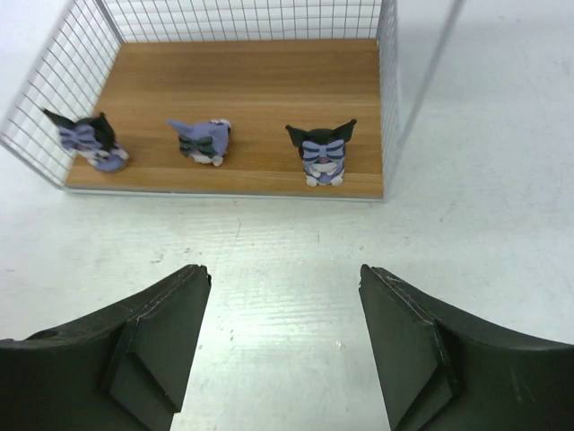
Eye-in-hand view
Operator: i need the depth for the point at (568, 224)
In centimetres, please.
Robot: 27.8
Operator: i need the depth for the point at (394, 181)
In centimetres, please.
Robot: 30.8
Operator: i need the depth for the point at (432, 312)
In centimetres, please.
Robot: 9.3
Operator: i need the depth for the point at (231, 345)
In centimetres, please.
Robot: 26.0
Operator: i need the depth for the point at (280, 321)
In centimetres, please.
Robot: 26.4
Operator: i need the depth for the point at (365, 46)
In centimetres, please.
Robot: 36.6
